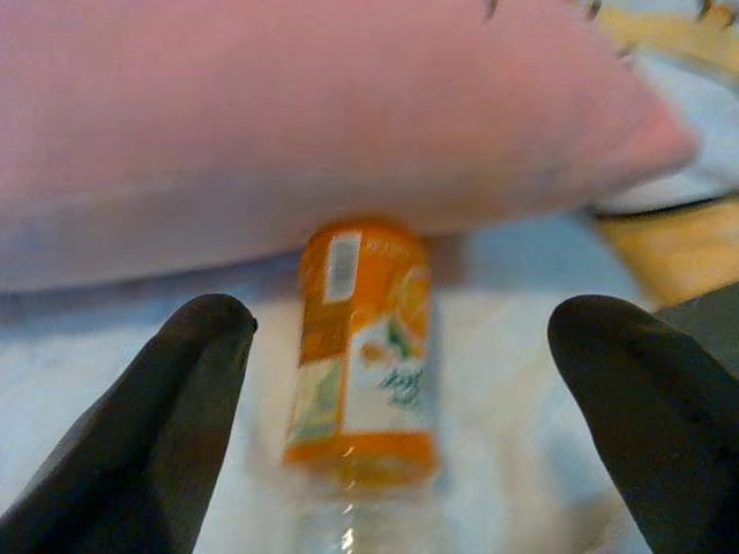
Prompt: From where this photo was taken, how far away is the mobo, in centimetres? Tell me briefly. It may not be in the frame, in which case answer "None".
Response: None

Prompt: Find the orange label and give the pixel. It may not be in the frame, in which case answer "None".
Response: (364, 347)

